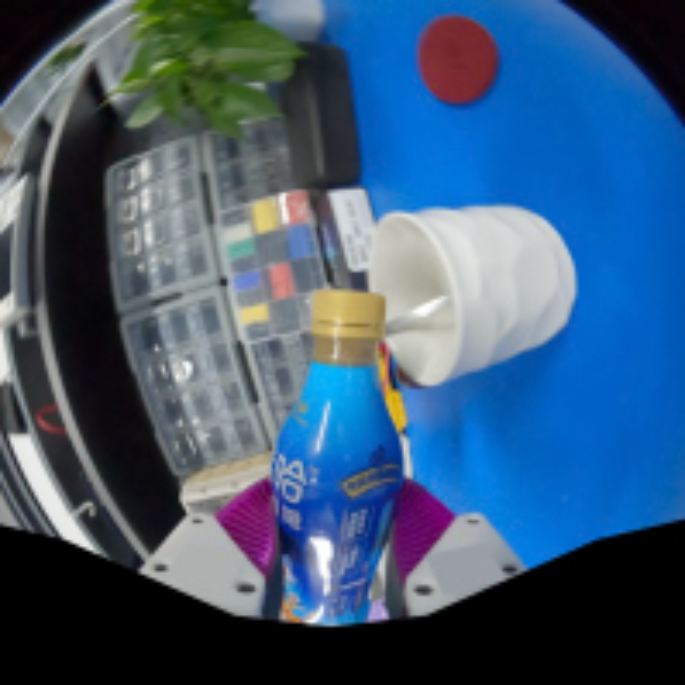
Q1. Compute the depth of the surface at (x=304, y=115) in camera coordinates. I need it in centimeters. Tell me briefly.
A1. Its depth is about 27.9 centimetres.

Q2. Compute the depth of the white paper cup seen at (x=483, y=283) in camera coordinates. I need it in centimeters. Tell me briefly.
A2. Its depth is about 10.7 centimetres.

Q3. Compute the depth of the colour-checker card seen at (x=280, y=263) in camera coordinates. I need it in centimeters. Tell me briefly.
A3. Its depth is about 38.9 centimetres.

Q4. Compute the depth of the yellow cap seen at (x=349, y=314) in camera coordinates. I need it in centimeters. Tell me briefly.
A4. Its depth is about 9.1 centimetres.

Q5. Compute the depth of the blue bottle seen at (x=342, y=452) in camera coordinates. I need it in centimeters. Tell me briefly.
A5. Its depth is about 8.6 centimetres.

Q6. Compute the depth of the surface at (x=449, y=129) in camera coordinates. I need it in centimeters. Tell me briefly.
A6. Its depth is about 17.3 centimetres.

